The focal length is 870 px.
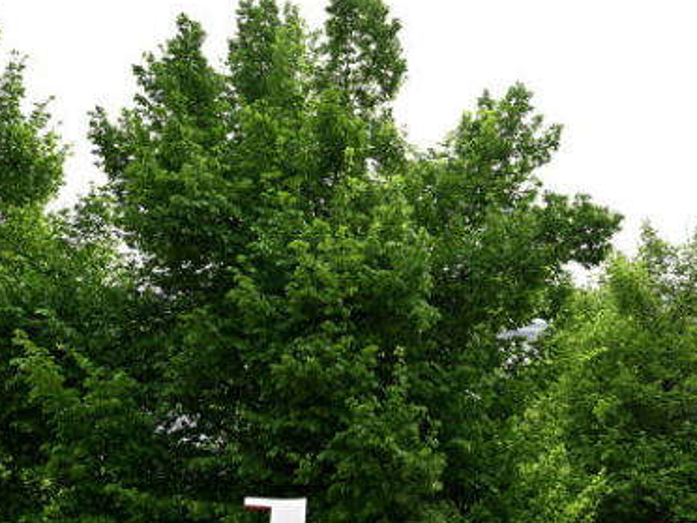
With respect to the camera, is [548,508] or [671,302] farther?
[671,302]

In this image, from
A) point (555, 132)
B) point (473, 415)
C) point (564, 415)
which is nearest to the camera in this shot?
point (473, 415)

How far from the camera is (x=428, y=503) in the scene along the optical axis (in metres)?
11.2

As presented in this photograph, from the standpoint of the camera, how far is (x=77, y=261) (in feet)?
48.0

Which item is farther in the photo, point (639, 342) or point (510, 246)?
point (639, 342)

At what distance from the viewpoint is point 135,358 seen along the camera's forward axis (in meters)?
12.9

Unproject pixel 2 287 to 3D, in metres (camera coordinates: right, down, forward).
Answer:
(-5.30, 0.40, 12.81)

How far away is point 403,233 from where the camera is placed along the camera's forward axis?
11871mm

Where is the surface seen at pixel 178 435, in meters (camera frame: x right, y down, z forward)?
(-2.49, 2.57, 12.57)

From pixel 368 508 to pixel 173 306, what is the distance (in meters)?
4.92

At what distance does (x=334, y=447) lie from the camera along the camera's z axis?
36.3 ft

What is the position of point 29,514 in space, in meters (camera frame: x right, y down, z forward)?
(-4.95, 3.94, 12.95)

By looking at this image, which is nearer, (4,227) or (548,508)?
(548,508)

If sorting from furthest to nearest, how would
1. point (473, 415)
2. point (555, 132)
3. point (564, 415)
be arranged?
1. point (564, 415)
2. point (555, 132)
3. point (473, 415)

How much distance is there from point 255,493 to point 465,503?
2959 mm

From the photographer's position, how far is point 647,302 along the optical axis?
87.2 ft

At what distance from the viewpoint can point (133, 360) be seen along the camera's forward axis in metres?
12.9

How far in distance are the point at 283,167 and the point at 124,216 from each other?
8.43 feet

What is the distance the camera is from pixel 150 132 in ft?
47.5

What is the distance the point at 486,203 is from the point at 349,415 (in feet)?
15.3

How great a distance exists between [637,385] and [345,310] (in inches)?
595

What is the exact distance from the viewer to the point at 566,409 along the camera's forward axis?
940 inches

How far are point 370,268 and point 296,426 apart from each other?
2232mm
